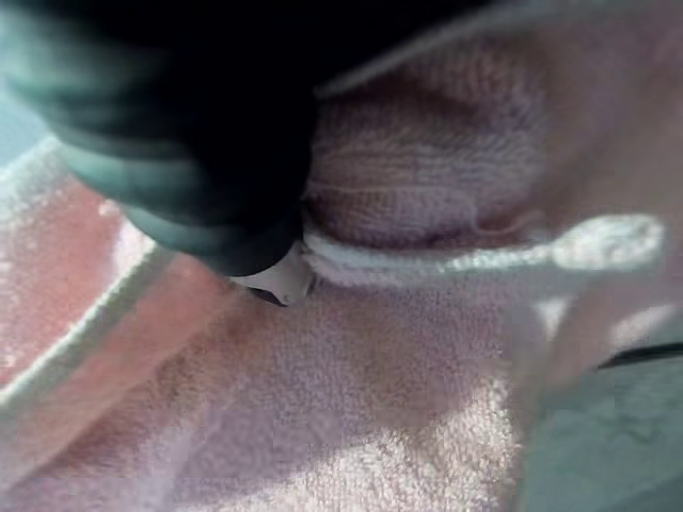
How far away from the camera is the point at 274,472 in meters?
0.101

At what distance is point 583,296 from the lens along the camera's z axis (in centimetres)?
11.7

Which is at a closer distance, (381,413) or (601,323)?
(381,413)

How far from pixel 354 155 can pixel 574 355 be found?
126mm

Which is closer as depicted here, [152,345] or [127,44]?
[127,44]

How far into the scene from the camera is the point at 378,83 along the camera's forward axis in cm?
7.9

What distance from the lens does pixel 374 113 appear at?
0.263 ft

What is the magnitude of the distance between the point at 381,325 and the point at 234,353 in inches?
1.91

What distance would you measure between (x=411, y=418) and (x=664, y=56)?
134 millimetres

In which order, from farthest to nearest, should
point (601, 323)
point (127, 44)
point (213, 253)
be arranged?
point (601, 323), point (213, 253), point (127, 44)

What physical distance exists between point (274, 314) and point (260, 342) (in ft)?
0.033

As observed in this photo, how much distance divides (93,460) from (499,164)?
15.4 cm

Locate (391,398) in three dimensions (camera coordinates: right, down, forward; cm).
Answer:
(1.9, 4.2, 10.4)

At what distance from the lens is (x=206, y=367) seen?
0.339 feet

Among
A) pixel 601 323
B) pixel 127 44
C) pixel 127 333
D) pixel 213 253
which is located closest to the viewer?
pixel 127 44

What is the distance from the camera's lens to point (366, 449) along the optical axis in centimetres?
10.3

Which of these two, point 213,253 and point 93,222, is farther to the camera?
point 93,222

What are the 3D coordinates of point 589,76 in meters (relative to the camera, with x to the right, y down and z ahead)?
(0.074, -0.055, 0.092)

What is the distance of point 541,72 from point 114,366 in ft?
0.479

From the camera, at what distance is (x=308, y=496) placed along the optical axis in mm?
102

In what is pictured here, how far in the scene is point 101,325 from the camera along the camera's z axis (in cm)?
8.9

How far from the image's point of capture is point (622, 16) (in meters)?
0.094

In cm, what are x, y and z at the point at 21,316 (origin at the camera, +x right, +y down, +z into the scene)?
(-10.1, 1.6, 10.4)
